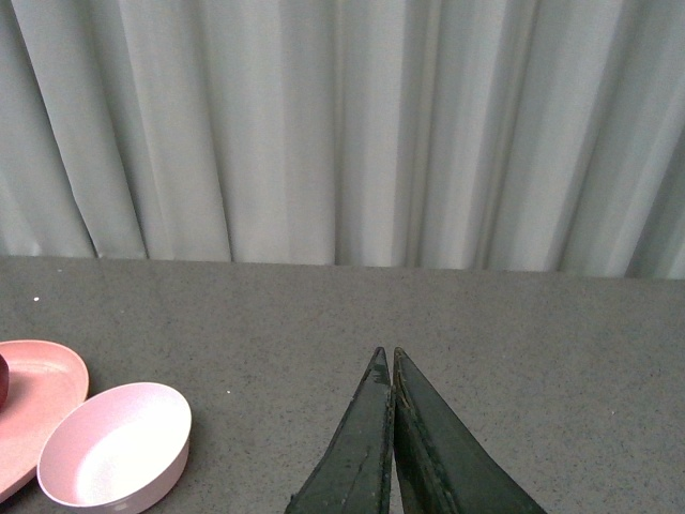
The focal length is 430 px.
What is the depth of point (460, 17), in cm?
54.6
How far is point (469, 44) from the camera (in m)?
0.56
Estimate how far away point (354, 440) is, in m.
0.07
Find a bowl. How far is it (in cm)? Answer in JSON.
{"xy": [116, 446], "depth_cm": 39.2}
